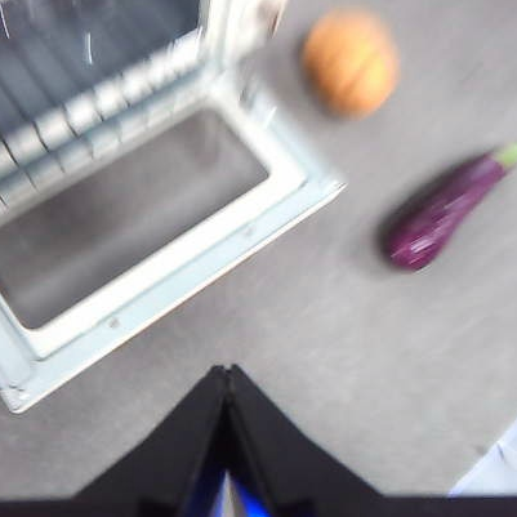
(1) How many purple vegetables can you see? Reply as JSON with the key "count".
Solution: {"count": 1}
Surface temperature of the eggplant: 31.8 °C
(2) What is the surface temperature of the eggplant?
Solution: The eggplant's surface temperature is 31.8 °C.
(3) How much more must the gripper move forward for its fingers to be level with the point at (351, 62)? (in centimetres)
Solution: 40.9
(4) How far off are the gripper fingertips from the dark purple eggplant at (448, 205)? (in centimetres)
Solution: 40.9
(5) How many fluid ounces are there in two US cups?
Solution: There are 16 US fluid ounces in two US cups.
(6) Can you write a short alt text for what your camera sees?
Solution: A gripper above a grey surface with a purple eggplant, a round orange item and a white-framed object with a rectangular opening.
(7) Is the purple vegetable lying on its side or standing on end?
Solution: It is lying on its side.
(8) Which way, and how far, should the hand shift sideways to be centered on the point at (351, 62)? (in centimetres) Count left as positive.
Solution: -10.3
